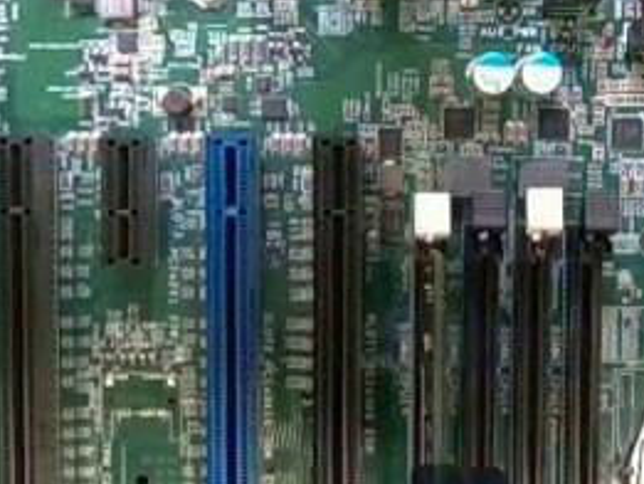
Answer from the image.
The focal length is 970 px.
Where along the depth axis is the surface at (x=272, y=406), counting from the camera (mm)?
Around 198 millimetres.

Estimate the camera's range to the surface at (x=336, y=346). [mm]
Around 189 millimetres.

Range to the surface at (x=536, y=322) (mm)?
Around 189 millimetres.

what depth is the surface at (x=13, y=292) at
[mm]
Around 192 millimetres.

